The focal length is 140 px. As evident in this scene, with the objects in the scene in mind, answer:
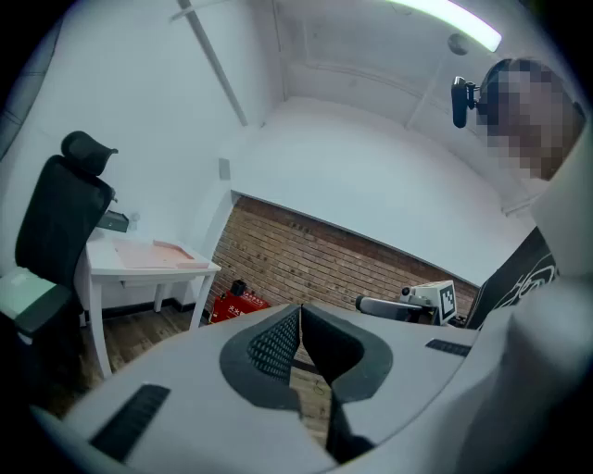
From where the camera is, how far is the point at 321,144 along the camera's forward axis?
1317 millimetres

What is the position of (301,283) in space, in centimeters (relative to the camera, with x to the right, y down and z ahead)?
(3.9, 44.1, 122.5)

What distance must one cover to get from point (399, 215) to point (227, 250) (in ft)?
5.654

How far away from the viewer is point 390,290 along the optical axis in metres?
1.125

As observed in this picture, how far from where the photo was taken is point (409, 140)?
124.6cm

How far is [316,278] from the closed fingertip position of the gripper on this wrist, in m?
1.173

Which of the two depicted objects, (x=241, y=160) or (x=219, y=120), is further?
(x=241, y=160)

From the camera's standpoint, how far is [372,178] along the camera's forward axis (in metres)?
1.199

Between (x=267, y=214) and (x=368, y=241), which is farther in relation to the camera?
(x=267, y=214)

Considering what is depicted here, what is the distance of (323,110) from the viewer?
1420 millimetres

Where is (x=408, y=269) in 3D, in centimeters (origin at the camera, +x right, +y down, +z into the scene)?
(108.6, 34.1, 114.0)

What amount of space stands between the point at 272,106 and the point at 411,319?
226.7 centimetres

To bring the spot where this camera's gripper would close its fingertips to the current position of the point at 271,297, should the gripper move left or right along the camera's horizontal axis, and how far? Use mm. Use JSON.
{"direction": "left", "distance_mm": 253}

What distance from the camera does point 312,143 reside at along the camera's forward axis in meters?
1.331

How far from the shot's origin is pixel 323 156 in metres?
1.286

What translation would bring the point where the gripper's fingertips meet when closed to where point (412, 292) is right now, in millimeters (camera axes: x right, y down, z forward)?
(220, 59, 109)

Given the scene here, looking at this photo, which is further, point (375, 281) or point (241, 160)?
point (241, 160)

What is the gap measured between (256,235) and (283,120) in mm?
1449

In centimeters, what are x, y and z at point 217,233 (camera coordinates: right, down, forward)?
(-84.0, -1.5, 135.2)

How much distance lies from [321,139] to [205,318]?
91.87 inches

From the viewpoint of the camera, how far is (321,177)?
124.7 centimetres

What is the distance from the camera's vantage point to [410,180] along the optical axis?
1.159m

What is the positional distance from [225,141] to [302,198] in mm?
980

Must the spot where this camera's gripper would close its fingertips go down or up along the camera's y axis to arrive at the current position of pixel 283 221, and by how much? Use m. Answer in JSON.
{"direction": "up", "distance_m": 0.186}

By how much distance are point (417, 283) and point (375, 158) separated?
134.4cm
